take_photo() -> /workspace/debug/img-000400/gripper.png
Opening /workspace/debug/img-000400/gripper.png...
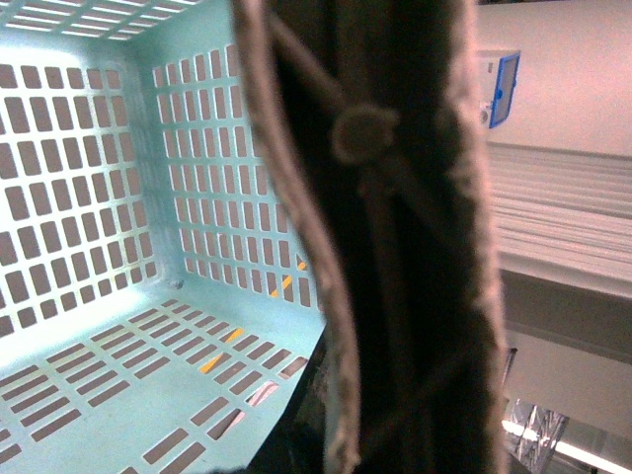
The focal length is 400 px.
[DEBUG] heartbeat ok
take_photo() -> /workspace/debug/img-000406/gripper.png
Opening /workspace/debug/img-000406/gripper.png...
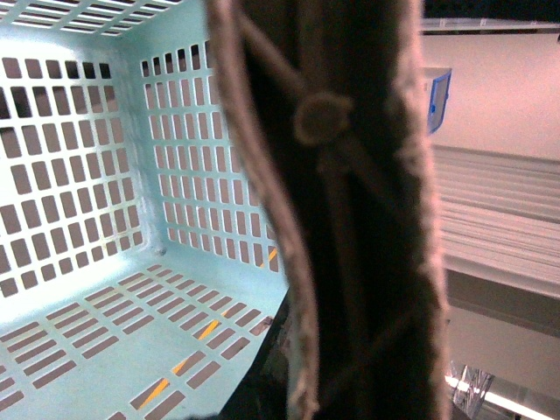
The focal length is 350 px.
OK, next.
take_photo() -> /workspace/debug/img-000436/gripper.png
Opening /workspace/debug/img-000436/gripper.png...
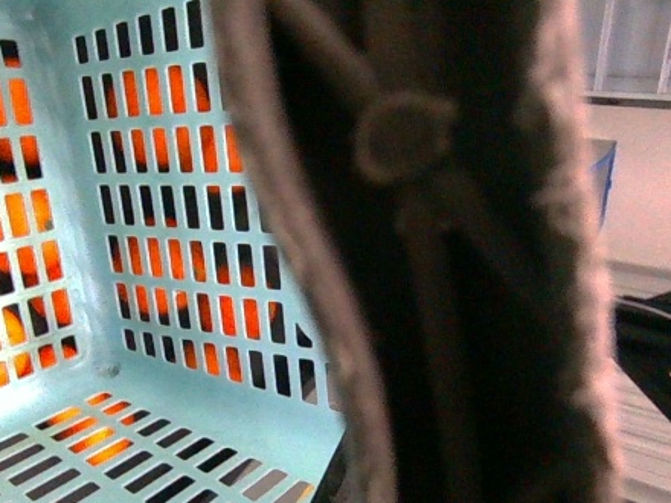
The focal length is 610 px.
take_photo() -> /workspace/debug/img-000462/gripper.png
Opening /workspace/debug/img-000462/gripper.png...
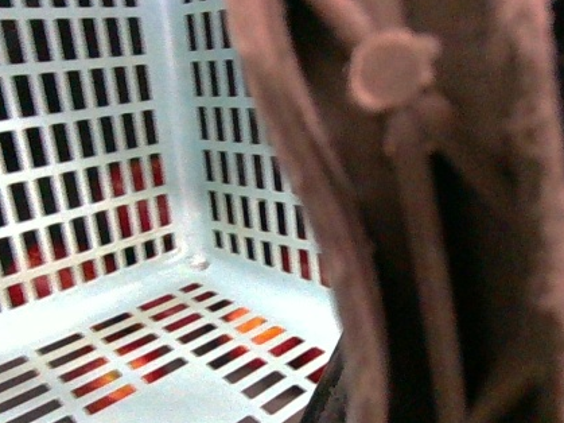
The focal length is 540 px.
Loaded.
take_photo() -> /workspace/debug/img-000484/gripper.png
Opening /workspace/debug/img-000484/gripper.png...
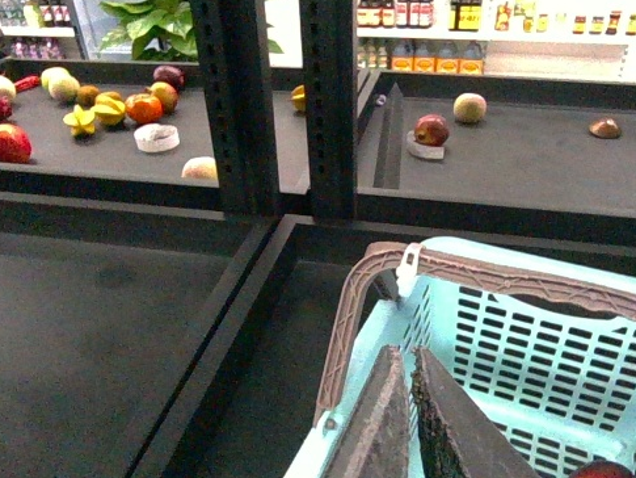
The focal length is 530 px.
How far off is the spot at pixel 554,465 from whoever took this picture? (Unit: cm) 50.5 centimeters.
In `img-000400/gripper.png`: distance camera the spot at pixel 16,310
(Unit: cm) 25.9 centimeters.
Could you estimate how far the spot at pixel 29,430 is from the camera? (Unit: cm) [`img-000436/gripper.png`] 29.0 centimeters.
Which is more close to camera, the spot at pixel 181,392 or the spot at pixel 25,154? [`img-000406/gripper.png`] The spot at pixel 181,392.
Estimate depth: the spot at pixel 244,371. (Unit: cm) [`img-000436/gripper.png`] 28.7 centimeters.
